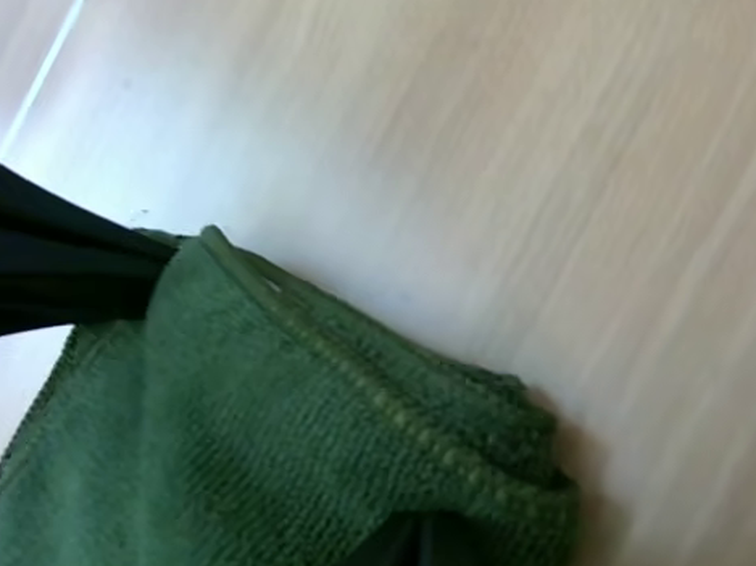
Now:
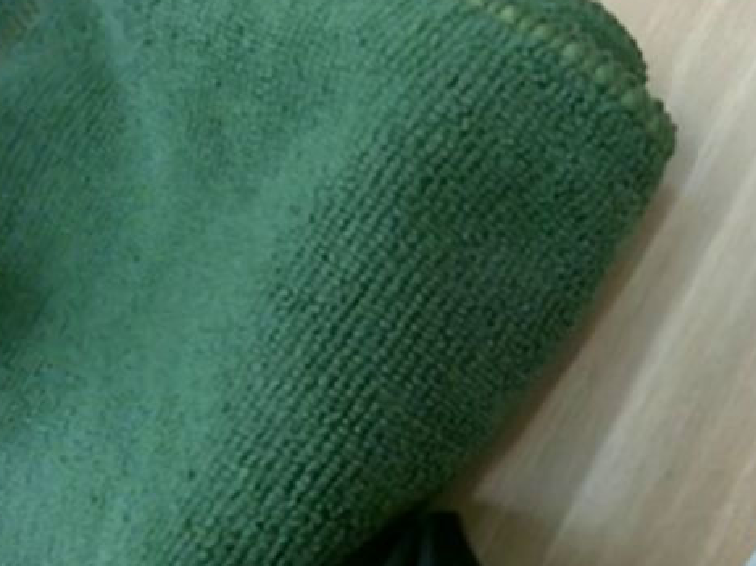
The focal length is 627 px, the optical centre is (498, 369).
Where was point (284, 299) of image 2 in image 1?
out of view
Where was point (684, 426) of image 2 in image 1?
out of view
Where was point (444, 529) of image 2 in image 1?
on the gripper
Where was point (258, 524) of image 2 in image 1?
out of view
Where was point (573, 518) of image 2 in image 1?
out of view
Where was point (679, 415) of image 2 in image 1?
out of view
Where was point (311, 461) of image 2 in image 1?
out of view
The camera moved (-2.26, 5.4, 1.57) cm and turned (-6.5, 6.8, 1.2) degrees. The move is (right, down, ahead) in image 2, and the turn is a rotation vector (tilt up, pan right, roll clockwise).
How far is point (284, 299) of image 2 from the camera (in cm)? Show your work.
Match in image 1: out of view, so can't triangulate
Estimated depth ≈ 9.7 cm
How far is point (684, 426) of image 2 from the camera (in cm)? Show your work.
Match in image 1: out of view, so can't triangulate
Estimated depth ≈ 11.1 cm
